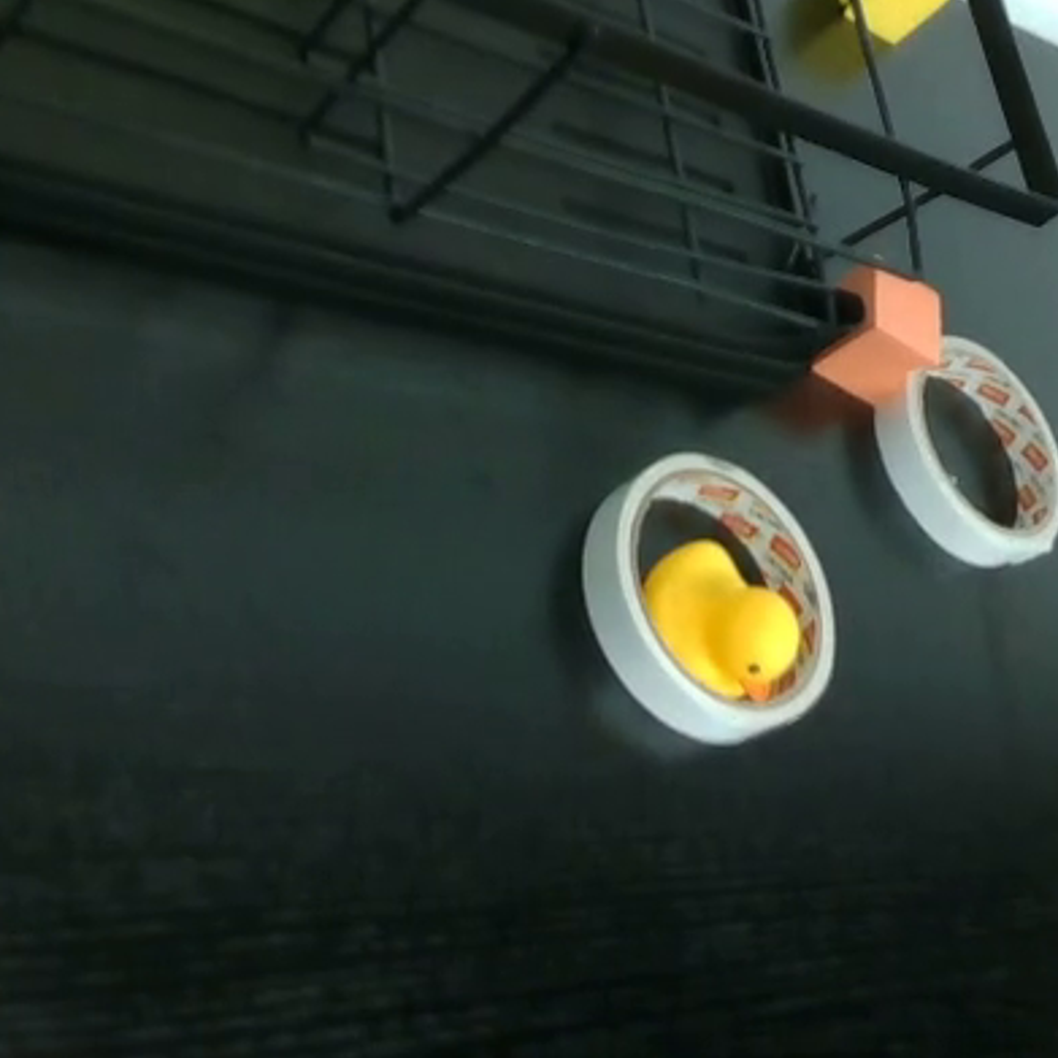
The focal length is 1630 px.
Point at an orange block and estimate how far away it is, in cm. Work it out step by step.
Location: (886, 328)
Opposite edges: (860, 404), (907, 277)
Apparent span = sqrt((907 - 860)**2 + (404 - 277)**2) = 135 px
Actual span ~ 5.4 cm
Distance from the camera = focal length * actual span / apparent span = 1630 * 5.4 / 135 = 65.2 cm
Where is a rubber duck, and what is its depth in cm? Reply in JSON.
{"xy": [723, 615], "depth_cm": 52.6}
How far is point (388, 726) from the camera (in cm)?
45.8
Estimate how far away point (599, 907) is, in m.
0.478
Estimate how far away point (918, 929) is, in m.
0.552
